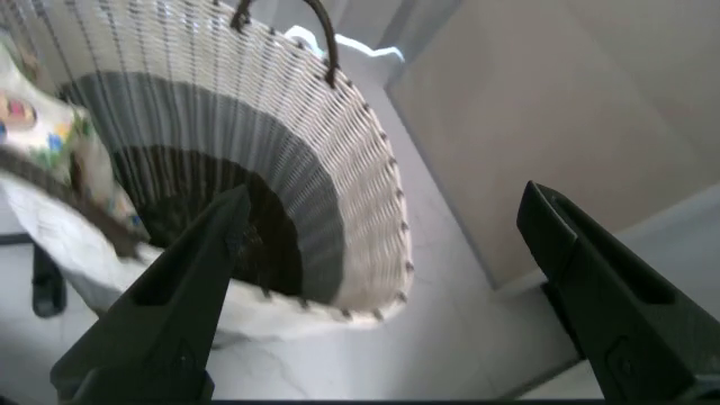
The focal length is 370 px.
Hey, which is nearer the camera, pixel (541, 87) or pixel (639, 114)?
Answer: pixel (639, 114)
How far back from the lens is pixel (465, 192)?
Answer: 107.8 centimeters
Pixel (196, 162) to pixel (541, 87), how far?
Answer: 82.2 centimeters
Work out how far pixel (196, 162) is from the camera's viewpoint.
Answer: 66.5 centimeters
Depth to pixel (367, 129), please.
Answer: 46.1 centimeters
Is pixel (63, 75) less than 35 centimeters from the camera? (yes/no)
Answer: no
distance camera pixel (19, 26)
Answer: 38.6 centimeters
